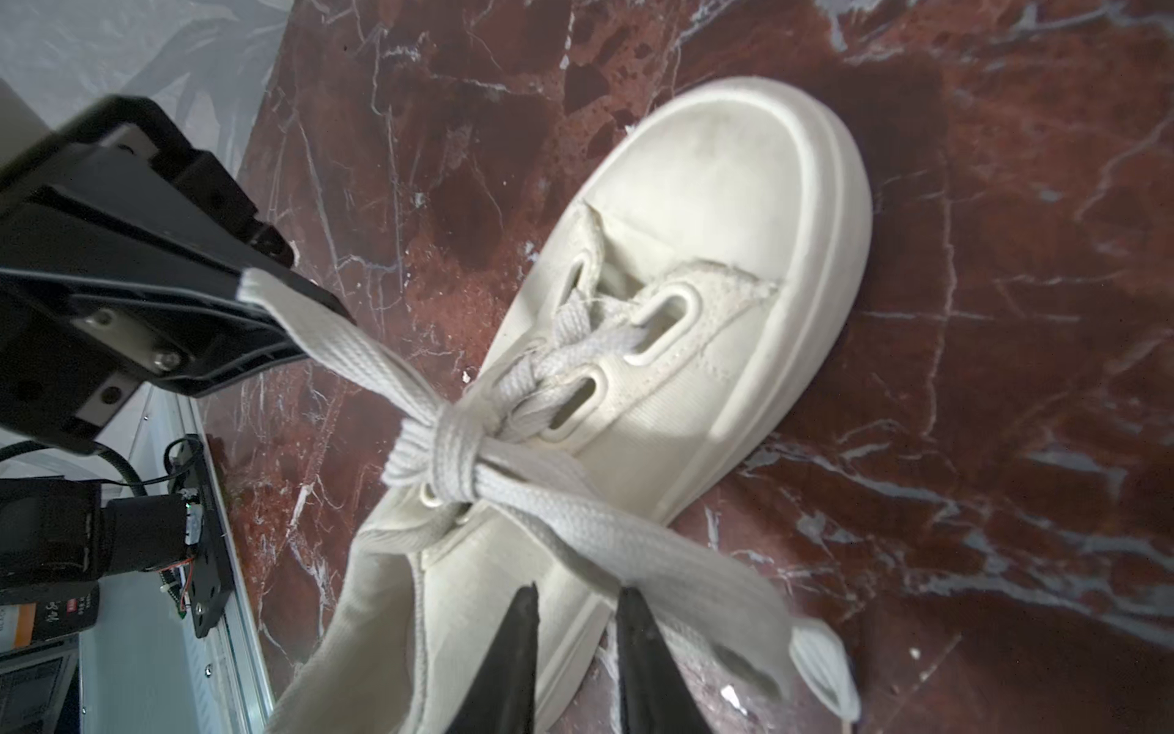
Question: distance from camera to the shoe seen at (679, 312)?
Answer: Roughly 4.2 in

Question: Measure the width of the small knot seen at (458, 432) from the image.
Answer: Roughly 0.5 in

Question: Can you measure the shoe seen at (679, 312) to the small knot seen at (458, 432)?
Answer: Roughly 2.5 in

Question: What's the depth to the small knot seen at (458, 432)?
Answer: Roughly 4.2 in

